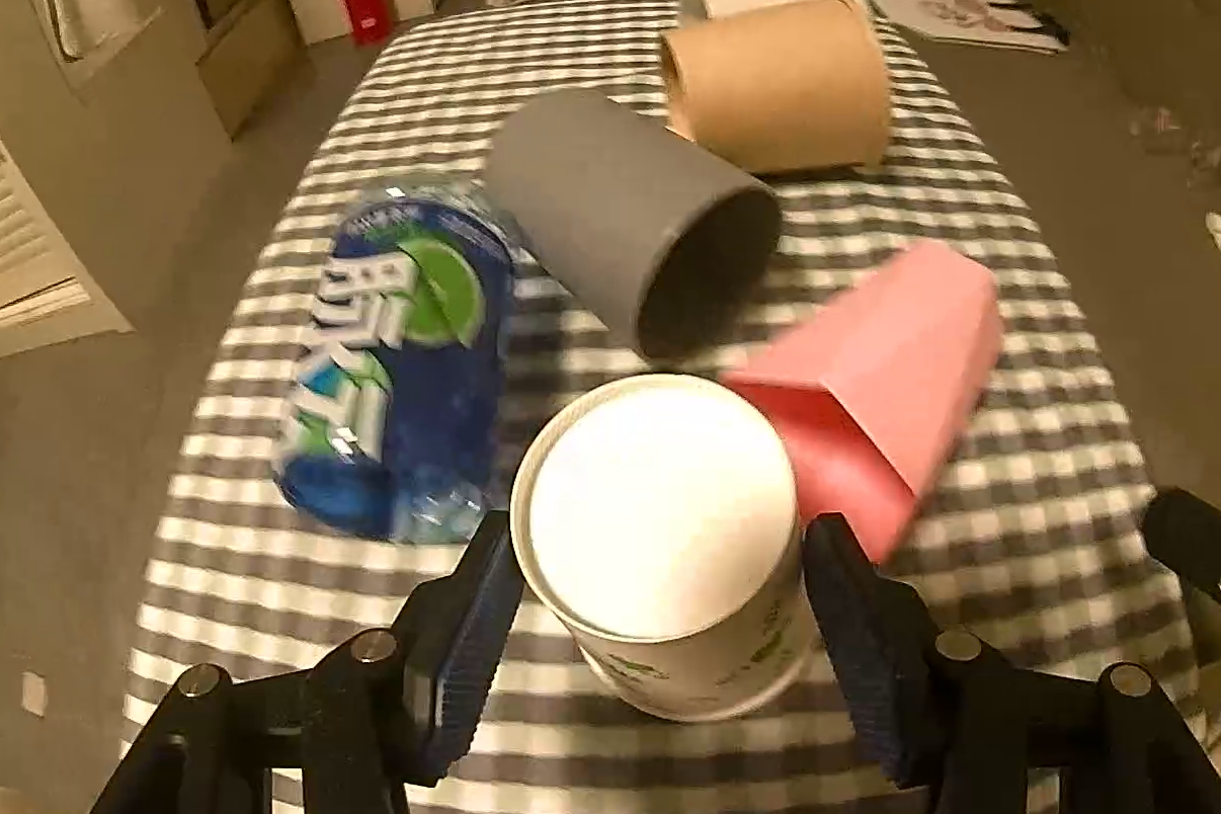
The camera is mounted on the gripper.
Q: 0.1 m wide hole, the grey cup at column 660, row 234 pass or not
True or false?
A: true
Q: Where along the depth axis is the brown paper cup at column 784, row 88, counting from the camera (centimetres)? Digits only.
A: 23.5
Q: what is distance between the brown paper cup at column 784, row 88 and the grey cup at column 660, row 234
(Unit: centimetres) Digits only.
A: 10.9
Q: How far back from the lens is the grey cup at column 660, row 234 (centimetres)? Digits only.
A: 17.6
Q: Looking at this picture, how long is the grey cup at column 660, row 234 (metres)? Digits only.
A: 0.113
